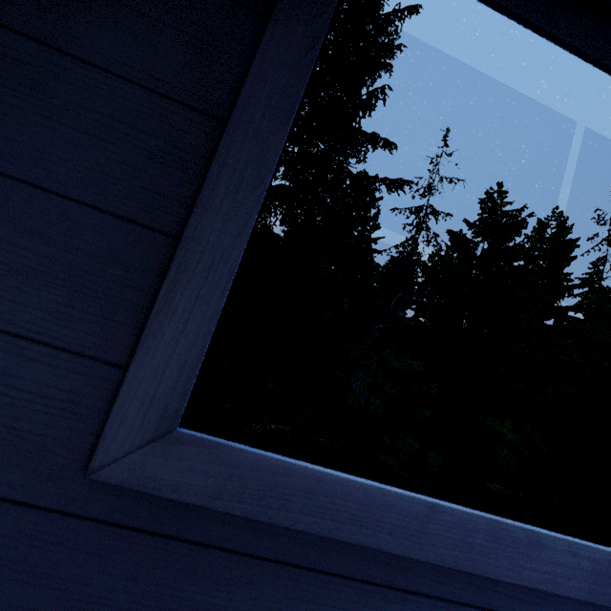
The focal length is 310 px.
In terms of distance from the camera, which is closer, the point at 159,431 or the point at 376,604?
the point at 159,431

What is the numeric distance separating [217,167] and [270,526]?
1.94ft

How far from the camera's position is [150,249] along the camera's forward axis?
49 centimetres

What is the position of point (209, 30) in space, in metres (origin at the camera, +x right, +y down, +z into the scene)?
(-0.17, -0.48, 0.54)

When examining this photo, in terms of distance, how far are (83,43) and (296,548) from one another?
89 cm

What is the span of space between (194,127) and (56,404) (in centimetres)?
49

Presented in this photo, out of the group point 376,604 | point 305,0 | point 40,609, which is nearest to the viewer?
point 40,609

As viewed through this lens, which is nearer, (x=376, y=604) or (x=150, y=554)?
(x=150, y=554)

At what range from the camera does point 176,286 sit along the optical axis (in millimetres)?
478

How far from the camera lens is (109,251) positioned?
0.48 meters

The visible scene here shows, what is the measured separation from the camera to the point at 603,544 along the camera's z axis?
6.32m

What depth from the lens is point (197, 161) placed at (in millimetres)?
516

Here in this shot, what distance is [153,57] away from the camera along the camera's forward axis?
0.51m

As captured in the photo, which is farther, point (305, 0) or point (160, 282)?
point (305, 0)

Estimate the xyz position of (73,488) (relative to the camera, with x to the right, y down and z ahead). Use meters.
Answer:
(-0.34, 0.27, 0.45)

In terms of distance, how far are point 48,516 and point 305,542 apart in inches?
15.2

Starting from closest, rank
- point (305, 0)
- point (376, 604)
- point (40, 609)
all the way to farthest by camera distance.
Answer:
1. point (40, 609)
2. point (376, 604)
3. point (305, 0)

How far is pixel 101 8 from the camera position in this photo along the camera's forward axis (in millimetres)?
505

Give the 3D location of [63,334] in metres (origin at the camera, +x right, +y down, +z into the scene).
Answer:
(-0.37, 0.04, 0.46)

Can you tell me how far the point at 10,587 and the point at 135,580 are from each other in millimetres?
162

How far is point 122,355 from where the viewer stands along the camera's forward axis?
0.47 metres

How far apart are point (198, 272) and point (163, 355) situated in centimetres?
14

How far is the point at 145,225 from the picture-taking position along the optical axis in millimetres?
494
